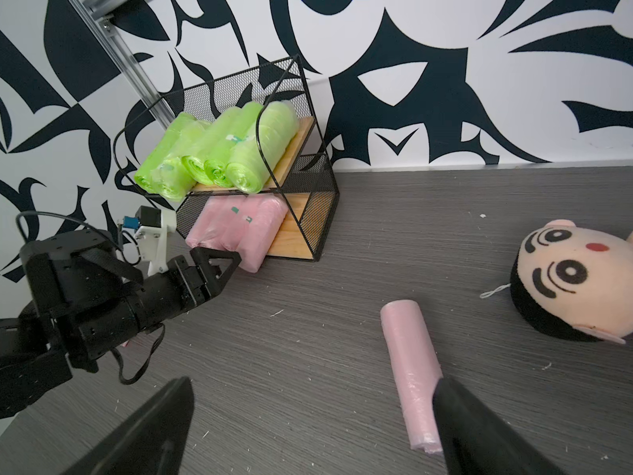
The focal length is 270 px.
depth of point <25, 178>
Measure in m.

Looks like 0.516 metres.

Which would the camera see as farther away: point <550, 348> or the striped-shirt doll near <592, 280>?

Point <550, 348>, I'd say.

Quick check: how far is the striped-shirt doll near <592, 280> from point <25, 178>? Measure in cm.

About 86.5 centimetres.

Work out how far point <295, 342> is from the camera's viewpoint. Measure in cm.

Somewhere near 39.2 centimetres.

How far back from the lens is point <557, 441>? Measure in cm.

It's 24.5 centimetres away.

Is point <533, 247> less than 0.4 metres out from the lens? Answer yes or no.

Yes

